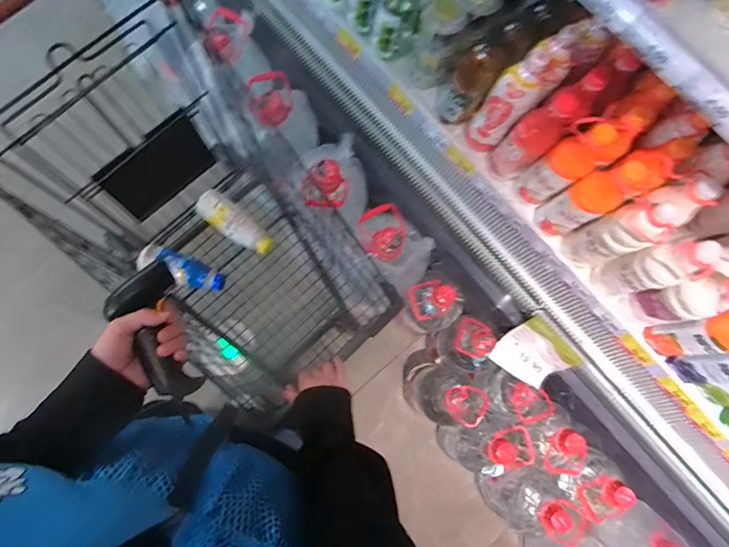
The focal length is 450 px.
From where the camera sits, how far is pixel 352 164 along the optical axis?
1170mm

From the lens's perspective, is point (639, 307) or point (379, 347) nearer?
point (639, 307)

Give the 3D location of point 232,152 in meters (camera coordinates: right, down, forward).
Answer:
(-0.306, -0.279, 1.008)

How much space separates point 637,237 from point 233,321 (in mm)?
869

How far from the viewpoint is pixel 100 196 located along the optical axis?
0.840 m

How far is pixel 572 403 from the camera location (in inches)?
54.47

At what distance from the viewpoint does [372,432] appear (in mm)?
1441

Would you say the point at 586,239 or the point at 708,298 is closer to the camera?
the point at 708,298

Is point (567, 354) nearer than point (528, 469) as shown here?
Yes

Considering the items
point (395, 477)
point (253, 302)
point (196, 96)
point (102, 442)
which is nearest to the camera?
point (102, 442)

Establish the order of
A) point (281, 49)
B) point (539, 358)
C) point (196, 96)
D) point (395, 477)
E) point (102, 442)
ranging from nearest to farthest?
1. point (102, 442)
2. point (196, 96)
3. point (539, 358)
4. point (281, 49)
5. point (395, 477)

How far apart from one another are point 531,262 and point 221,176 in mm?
805

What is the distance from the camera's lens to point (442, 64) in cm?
108.6

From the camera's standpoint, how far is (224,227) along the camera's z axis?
1027 millimetres

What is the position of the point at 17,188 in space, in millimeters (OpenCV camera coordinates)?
(-605, -148, 731)

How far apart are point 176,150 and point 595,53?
0.911m

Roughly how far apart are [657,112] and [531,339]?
1.852 ft

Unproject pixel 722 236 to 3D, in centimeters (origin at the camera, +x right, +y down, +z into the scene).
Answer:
(77.9, -8.1, 104.2)

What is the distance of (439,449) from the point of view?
1.442 meters

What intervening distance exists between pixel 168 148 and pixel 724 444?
1.410 m

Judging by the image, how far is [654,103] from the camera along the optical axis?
0.971m

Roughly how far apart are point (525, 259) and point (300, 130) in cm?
67.9

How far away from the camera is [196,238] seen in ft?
3.639
